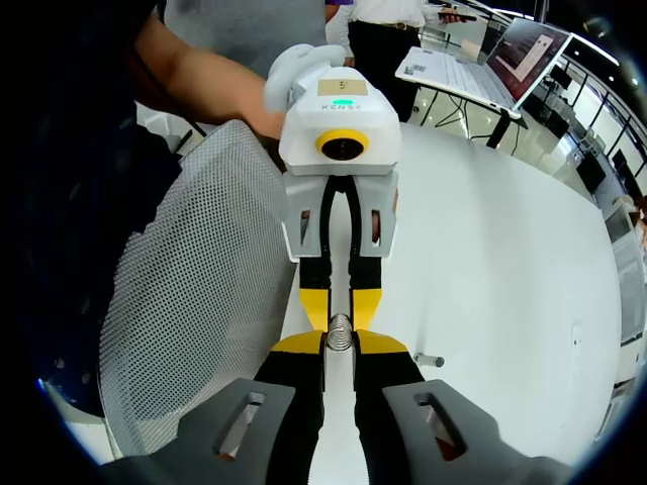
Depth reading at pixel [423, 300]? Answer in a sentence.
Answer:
I'd estimate 253 millimetres.
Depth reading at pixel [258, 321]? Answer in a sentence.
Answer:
I'd estimate 256 millimetres.
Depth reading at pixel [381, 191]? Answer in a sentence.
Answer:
I'd estimate 150 millimetres.
